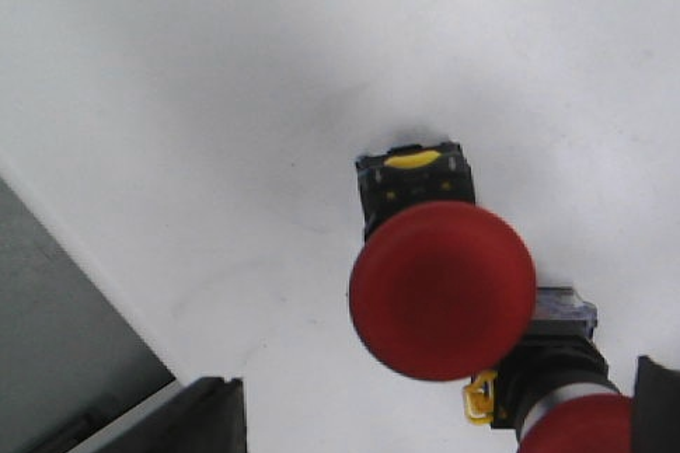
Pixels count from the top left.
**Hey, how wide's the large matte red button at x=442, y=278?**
38 millimetres.

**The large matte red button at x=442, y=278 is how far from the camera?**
137 millimetres.

